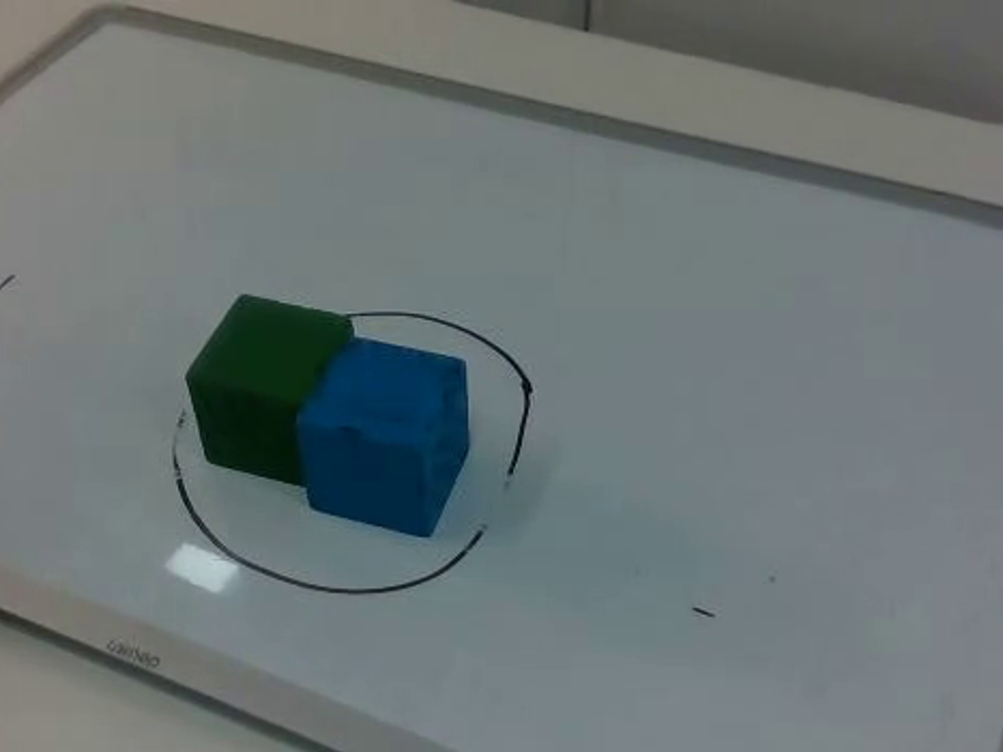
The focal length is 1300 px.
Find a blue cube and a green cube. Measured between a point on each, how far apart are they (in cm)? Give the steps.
Blue cube: at (385, 420), depth ≈ 46.4 cm
Green cube: at (271, 349), depth ≈ 49.7 cm
Difference across the image ≈ 5.3 cm
Depth difference = 49.7 - 46.4 = 3.3 cm
Total distance = √(difference across the image² + depth difference²) = √(5.3² + 3.3²) = 6.2 cm
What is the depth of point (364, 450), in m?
0.467
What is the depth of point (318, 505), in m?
0.503
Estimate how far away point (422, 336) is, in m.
0.575
